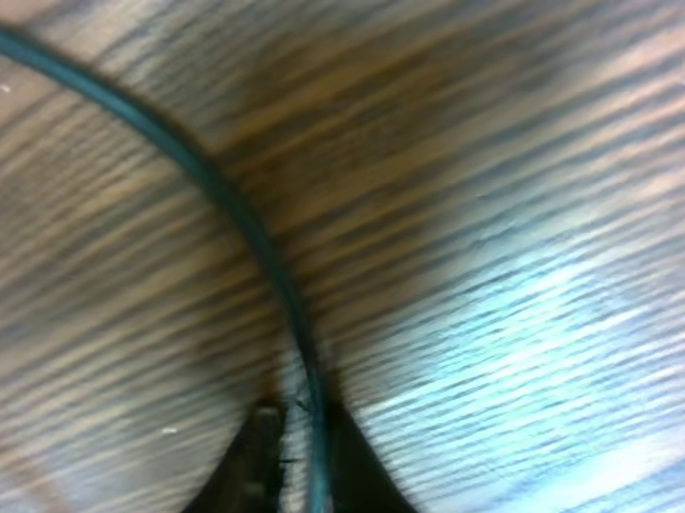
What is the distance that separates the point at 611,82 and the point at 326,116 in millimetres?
42

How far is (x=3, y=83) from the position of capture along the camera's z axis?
6.9 centimetres

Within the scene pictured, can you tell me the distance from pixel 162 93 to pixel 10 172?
3.1 cm

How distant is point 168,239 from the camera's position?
81 mm

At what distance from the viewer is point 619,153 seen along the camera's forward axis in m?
0.075

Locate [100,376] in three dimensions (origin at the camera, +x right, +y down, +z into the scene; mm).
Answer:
(-51, 25, 93)

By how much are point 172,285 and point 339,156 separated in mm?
39

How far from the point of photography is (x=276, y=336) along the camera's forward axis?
89 millimetres

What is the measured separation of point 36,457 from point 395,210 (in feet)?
0.330

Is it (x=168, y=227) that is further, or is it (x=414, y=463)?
(x=414, y=463)

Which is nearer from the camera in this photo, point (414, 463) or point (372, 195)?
point (372, 195)

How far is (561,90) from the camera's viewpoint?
7.1 centimetres

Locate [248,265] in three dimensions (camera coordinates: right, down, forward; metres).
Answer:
(-0.017, 0.002, 0.083)

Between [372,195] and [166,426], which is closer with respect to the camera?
[372,195]

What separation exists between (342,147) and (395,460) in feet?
0.227

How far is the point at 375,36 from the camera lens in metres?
0.068

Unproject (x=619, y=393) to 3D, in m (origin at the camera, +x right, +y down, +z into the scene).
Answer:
(0.054, 0.027, 0.094)

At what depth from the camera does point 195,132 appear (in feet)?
0.239

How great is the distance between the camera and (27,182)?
0.076 metres

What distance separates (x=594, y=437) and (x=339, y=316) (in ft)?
0.197

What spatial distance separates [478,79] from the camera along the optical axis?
70 millimetres
